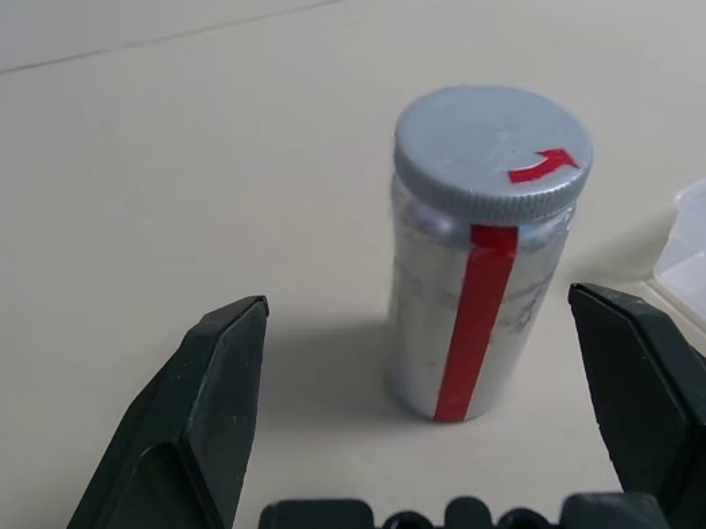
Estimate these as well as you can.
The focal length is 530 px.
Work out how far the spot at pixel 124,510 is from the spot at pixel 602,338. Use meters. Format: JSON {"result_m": 0.091}
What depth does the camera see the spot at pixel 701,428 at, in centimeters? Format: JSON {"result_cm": 7.4}
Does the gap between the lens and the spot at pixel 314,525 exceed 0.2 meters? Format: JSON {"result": false}
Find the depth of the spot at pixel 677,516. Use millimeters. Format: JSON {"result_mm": 82}
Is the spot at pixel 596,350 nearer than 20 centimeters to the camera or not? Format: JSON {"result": true}
